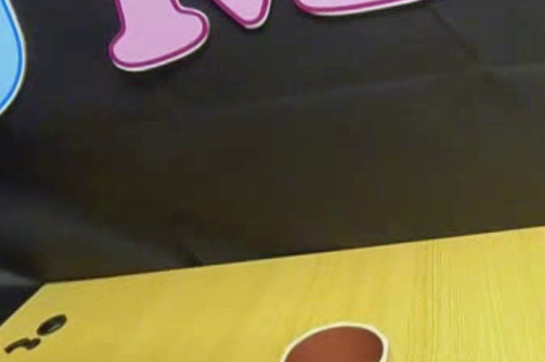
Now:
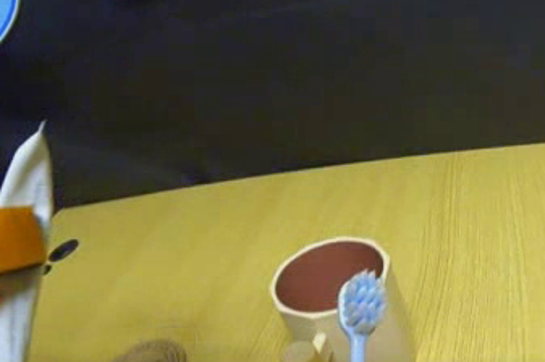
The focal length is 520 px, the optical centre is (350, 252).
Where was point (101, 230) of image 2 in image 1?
[90, 307]
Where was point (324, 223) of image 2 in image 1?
[314, 307]
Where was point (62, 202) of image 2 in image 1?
[50, 277]
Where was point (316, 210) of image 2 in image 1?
[305, 294]
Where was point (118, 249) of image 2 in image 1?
[110, 327]
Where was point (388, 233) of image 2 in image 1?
[377, 316]
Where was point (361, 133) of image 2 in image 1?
[346, 219]
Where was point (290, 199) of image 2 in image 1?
[278, 281]
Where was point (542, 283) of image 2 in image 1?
[522, 359]
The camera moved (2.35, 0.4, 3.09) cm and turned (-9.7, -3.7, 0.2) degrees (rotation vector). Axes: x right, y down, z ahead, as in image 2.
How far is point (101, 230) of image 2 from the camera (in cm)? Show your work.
Same point in image 1: (90, 307)
Lens distortion: too large to triangulate
Depth by eye: about 69.3 cm
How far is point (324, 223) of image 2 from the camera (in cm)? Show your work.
Same point in image 1: (314, 307)
Lens distortion: too large to triangulate
Depth by eye: about 53.6 cm
